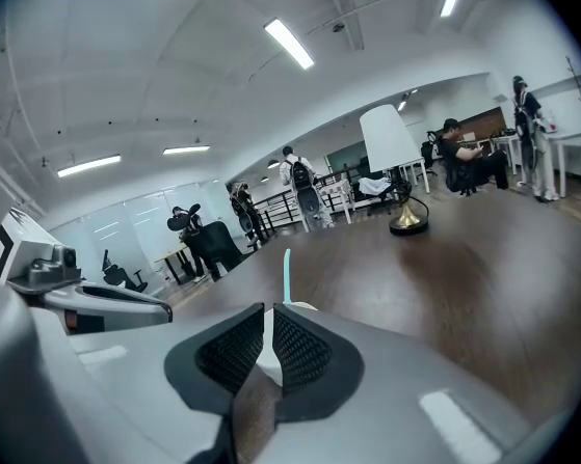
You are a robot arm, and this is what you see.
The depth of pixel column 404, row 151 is 1.1 feet.
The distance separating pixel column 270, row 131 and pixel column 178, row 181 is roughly 9.6 feet.
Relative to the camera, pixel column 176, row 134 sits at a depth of 9.9 feet.
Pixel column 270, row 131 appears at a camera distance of 11.8 feet.
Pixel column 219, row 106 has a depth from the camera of 9.7 feet.
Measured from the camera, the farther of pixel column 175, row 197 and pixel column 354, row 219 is pixel column 175, row 197.
